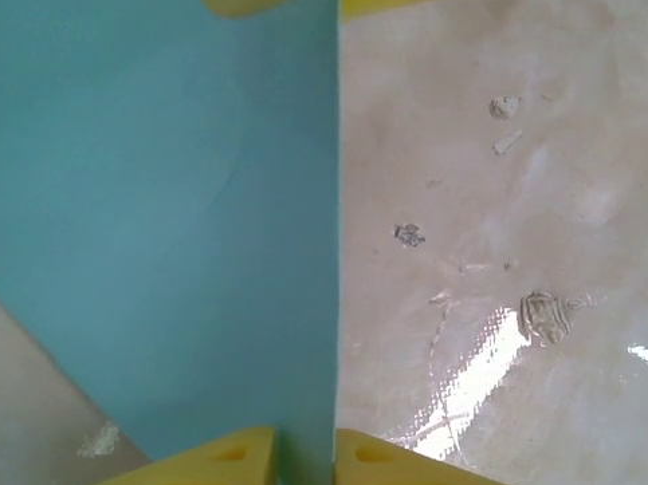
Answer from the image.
Point x=313, y=315 appears at a camera distance of 0.119 meters.
Of point x=381, y=472 and point x=538, y=482, the one in front from the camera's view is point x=381, y=472.
Going straight from point x=313, y=315 to point x=55, y=390 covers 0.058 meters.
Point x=311, y=180 is at a depth of 0.127 meters.
Point x=102, y=46 lies at roughly 0.122 meters from the camera.
The image puts point x=55, y=390 at a depth of 0.108 meters.
Measured in 3D, the distance from point x=538, y=482 to point x=381, y=472 is 0.078 meters.
Point x=470, y=200 lies at roughly 0.139 meters from the camera.
